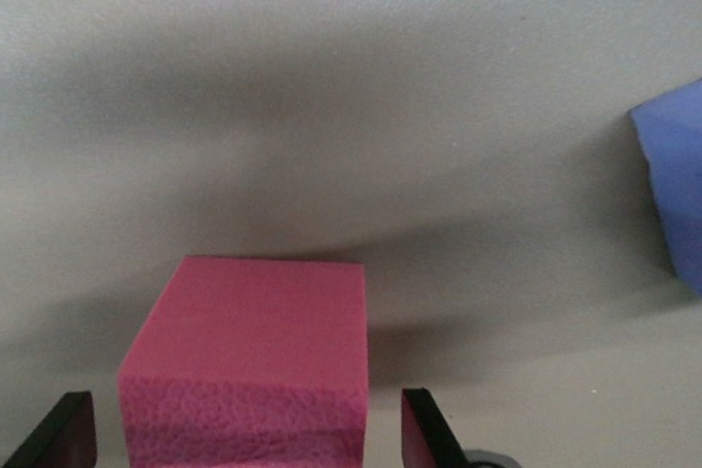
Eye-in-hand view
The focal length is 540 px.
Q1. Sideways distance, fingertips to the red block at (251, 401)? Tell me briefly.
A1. About 3 mm to the right.

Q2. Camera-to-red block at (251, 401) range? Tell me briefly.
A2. Roughly 119 mm.

